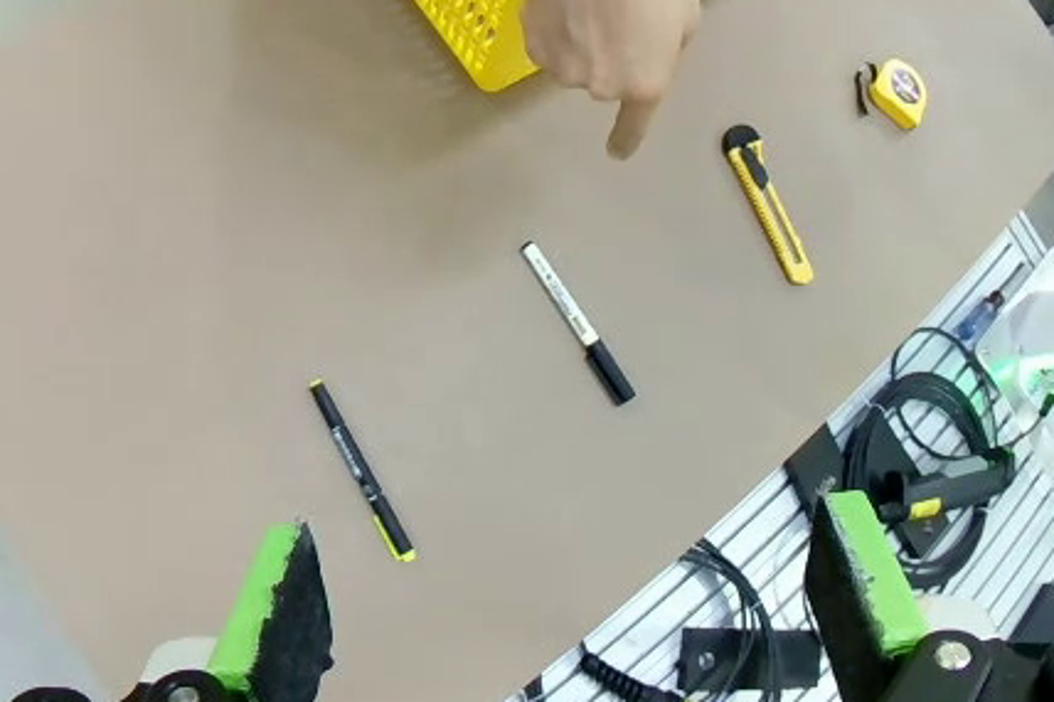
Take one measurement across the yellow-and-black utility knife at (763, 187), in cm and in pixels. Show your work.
True size ≈ 14.3 cm
Opposite edges: (734, 129), (810, 281)
Apparent size = √((810 - 734)² + (281 - 129)²) = 170 px
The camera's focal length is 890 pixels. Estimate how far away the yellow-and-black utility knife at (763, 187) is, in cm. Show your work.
Depth = focal length × true size / apparent size = 890 × 14.3 / 170 = 74.9 cm
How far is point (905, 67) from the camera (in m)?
0.807
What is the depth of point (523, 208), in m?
0.666
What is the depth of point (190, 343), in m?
0.569
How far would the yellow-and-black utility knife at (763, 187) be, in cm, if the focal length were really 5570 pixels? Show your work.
Depth = focal length × true size / apparent size = 5570 × 14.3 / 170 = 468.5 cm
